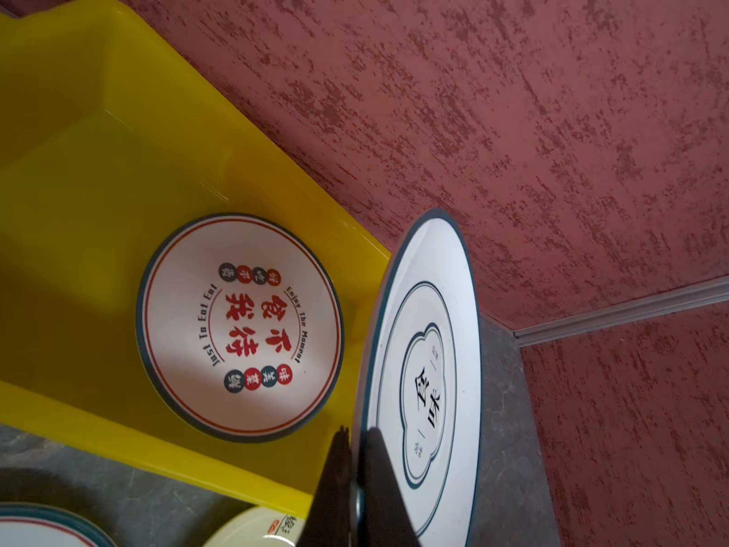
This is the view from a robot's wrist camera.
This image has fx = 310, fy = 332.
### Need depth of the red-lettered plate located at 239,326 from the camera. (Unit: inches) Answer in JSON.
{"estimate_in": 11}

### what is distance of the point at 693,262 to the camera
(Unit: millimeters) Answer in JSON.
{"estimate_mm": 566}

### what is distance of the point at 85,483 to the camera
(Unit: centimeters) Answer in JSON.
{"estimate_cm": 20}

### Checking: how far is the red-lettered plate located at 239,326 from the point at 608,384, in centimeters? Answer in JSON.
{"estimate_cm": 80}

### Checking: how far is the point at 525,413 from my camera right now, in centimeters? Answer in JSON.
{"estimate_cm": 69}

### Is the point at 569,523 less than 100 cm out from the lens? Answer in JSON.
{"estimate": true}

